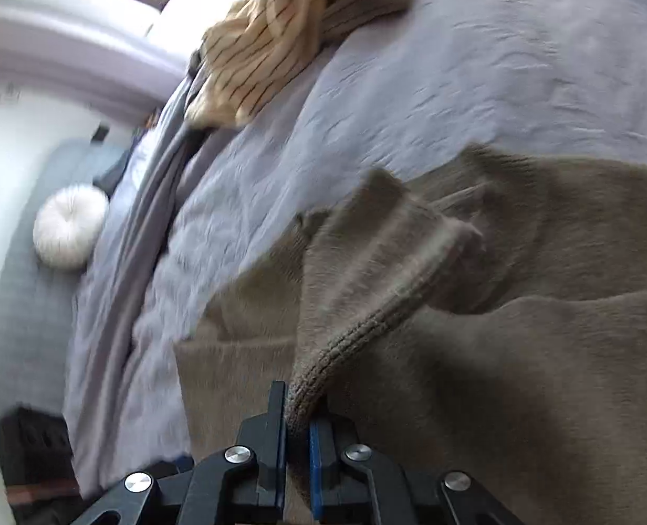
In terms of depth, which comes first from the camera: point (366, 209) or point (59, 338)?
Point (366, 209).
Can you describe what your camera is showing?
A black gripper is at work on a brown knitted garment spread over a bed with rumpled grey-lavender bedding, with a striped cloth and a round white cushion further back.
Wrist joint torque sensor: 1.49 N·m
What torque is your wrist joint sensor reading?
My wrist joint torque sensor reads 1.49 N·m.
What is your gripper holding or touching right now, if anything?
My gripper is pinching a fold of brown knitted fabric between its jaws.
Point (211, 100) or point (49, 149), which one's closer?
Point (211, 100).
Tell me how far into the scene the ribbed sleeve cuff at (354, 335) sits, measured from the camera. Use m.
0.092 m.
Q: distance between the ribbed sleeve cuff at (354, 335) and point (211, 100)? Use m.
0.436 m.
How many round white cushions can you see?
Just one.
